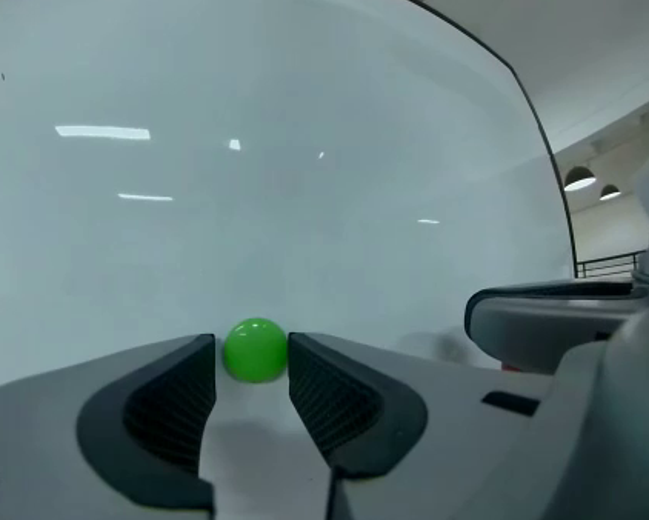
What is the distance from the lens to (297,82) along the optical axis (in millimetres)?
128

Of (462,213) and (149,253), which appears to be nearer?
(149,253)

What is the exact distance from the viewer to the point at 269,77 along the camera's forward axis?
0.120 meters

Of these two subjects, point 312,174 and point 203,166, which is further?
point 312,174

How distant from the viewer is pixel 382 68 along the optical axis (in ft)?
0.545

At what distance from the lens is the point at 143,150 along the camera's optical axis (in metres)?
0.086

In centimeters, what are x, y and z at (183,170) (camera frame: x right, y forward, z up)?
(-7.0, 9.6, 4.5)

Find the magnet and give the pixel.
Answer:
(256, 350)

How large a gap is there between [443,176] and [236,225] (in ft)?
0.542

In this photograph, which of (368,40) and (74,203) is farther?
(368,40)

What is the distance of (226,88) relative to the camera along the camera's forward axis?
107mm

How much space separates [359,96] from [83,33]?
221 mm

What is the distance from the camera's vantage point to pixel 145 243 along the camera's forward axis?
0.287ft

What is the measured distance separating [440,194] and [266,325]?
0.155 metres

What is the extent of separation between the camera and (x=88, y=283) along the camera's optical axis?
7.4cm

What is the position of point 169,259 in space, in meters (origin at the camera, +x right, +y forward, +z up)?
(-0.071, 0.093, -0.002)

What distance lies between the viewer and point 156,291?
3.52 inches

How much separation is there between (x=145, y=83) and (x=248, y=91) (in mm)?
66
